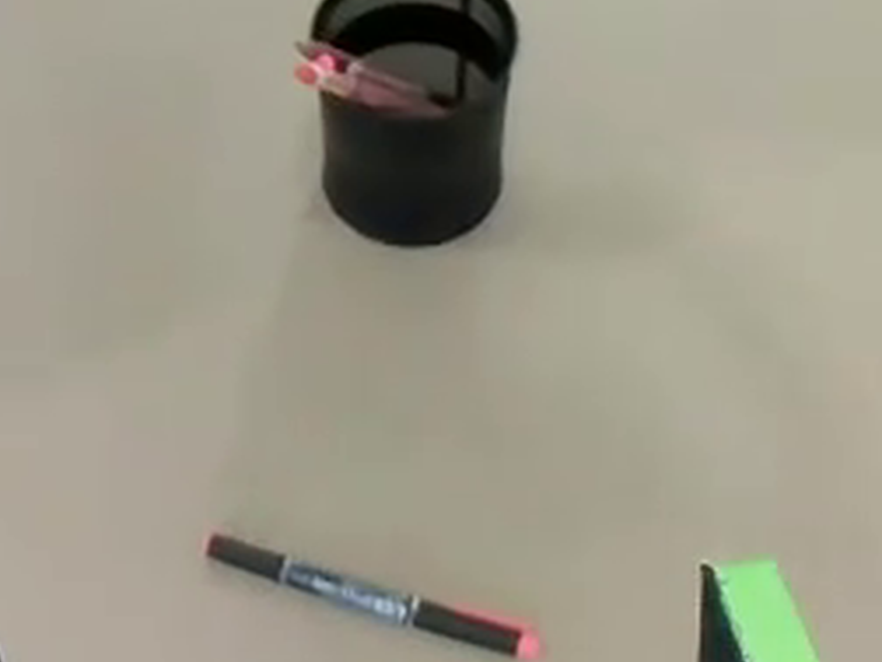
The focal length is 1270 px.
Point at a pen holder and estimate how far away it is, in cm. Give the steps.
Pixel: (411, 173)
Endpoints: (323, 101), (505, 101)
Span in the image = 505 - 323 = 182 px
True span: about 7.1 cm
Distance = focal length * true span / span in the image = 1270 * 7.1 / 182 = 49.5 cm
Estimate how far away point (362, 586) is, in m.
0.482
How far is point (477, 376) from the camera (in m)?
0.532
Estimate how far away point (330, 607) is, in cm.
48.7
